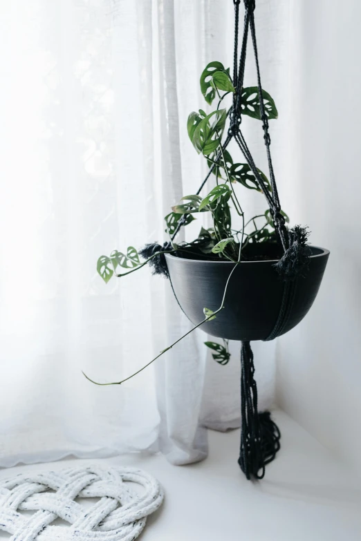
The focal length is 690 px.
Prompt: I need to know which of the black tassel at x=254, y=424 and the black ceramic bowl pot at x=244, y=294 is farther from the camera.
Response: The black tassel is the farther one.

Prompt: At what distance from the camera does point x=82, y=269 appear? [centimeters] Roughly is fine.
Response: It's 153 centimeters away.

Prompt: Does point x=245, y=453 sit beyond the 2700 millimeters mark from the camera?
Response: No.

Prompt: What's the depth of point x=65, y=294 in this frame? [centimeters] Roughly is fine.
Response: Depth: 153 centimeters.

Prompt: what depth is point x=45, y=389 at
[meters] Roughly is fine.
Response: The camera is 1.55 meters from point x=45, y=389.

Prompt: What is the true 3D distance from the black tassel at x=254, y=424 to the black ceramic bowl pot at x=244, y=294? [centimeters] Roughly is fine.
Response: Looks like 40 centimeters.

